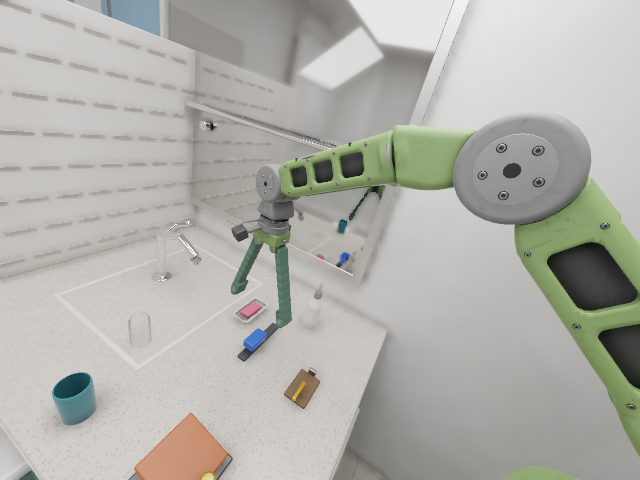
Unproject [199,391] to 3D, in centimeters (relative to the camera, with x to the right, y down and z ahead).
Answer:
(-31.4, 39.5, 66.8)

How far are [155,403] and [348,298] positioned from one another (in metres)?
0.721

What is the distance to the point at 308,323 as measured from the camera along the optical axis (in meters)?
0.938

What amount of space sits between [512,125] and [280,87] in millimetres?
887

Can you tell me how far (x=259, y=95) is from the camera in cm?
98.0

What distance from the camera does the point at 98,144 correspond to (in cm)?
89.6

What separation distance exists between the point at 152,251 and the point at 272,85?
2.813ft

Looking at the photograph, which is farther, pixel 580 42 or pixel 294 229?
pixel 294 229

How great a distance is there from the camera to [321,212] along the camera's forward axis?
3.297 feet

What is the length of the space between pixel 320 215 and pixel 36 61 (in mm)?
924

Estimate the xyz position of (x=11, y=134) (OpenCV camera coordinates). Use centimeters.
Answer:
(-86.1, -29.4, 71.5)

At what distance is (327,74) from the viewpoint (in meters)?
0.845

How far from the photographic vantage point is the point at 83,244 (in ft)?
3.218

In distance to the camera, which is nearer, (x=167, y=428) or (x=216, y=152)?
(x=167, y=428)

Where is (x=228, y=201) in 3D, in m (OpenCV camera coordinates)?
(-0.434, -0.182, 1.215)

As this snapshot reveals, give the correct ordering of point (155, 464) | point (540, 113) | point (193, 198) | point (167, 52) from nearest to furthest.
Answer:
point (540, 113) → point (155, 464) → point (167, 52) → point (193, 198)

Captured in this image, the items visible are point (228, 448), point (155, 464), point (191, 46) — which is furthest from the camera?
point (191, 46)

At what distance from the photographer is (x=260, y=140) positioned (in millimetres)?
1036

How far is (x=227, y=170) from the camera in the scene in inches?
45.73

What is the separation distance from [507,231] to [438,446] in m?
0.981

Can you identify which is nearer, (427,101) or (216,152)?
(427,101)

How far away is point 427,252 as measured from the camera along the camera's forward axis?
892mm

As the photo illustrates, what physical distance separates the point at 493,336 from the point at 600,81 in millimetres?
754
